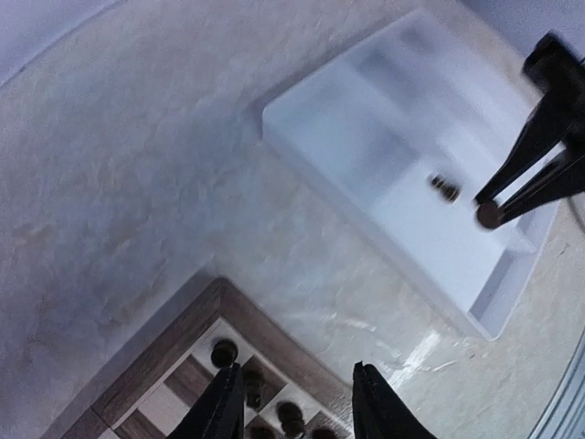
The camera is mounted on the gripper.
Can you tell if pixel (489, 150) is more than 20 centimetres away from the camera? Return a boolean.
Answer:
True
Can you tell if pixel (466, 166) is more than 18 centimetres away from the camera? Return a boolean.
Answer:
True
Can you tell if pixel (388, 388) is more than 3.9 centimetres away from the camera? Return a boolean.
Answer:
True
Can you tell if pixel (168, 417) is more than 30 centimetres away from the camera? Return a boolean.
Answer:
False
